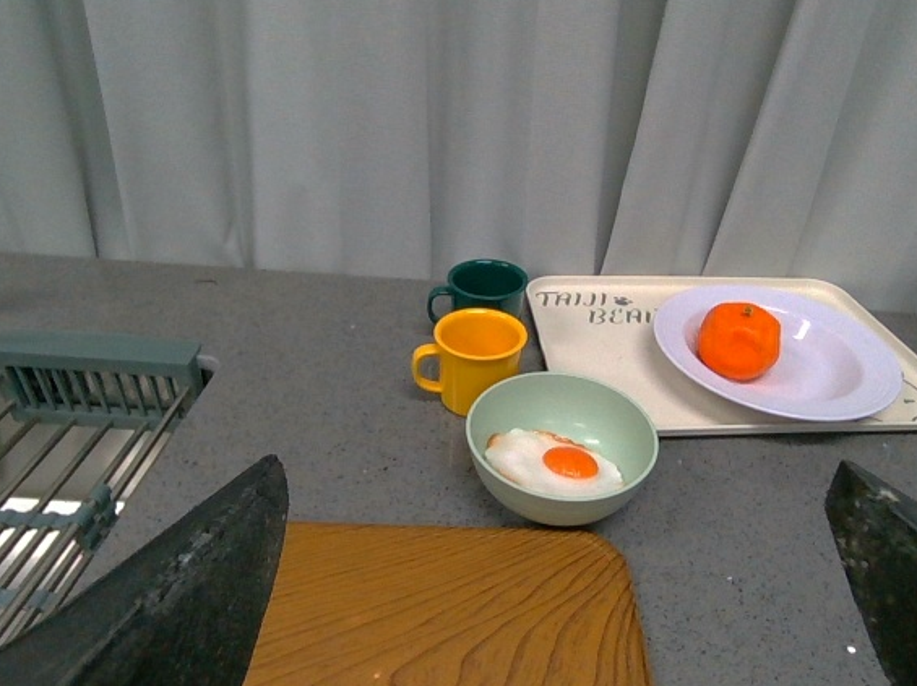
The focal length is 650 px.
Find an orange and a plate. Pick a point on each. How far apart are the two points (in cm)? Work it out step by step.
Orange: at (737, 341), depth ≈ 58.3 cm
Plate: at (835, 377), depth ≈ 62.8 cm
Offset in the image plane ≈ 11.8 cm
Depth offset = 62.8 - 58.3 = 4.5 cm
Distance = sqrt(offset in the image plane^2 + depth offset^2) = sqrt(11.8^2 + 4.5^2) = 12.6 cm
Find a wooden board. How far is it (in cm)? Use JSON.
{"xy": [447, 634], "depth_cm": 36.8}
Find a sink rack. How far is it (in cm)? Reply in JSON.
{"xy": [72, 433], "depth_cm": 60.3}
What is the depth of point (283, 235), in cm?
74.1
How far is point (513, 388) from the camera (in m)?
0.510
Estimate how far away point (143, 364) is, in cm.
59.1
